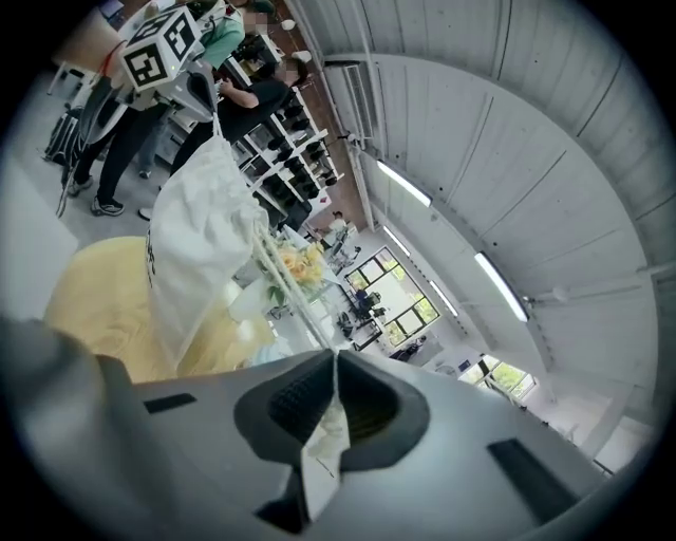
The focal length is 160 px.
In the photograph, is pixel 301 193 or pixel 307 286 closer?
pixel 307 286

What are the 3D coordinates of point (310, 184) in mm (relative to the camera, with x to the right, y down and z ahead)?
(-580, -1647, 2754)

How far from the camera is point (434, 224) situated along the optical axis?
2971 millimetres

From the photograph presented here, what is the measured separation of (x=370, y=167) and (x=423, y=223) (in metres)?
1.938

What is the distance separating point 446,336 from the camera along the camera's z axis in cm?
443.0

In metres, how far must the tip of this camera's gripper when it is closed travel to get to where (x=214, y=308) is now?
0.424

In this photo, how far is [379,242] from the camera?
5.088 metres

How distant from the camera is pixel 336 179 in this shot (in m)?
2.940

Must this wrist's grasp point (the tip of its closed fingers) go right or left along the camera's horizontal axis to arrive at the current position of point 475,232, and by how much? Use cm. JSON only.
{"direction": "right", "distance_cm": 215.0}

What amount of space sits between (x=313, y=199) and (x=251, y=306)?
127.12 inches

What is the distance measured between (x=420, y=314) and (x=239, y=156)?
18.835 ft

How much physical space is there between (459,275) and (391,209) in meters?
2.616

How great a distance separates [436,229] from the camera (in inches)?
119.37

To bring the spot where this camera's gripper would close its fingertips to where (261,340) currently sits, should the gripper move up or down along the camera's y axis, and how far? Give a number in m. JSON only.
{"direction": "down", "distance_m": 0.165}

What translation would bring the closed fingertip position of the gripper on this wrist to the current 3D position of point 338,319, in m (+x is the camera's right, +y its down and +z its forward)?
(-0.047, 1.130, 3.692)

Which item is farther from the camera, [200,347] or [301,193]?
[301,193]

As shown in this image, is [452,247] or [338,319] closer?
[452,247]

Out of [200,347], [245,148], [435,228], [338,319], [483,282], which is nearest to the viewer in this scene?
[200,347]

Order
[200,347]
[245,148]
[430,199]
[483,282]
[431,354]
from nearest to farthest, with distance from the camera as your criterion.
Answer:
[200,347] → [245,148] → [430,199] → [483,282] → [431,354]

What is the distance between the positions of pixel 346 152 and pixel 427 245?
3.067m

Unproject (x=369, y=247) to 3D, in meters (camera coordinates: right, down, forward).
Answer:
(0.943, -0.786, 5.180)

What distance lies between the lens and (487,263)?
5.549 ft

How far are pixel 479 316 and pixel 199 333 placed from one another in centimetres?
500.5

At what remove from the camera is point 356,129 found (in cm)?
226.7

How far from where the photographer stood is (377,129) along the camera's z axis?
2.261m

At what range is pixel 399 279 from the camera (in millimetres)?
4888

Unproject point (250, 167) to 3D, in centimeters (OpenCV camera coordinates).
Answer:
(-133.4, -154.6, 192.7)
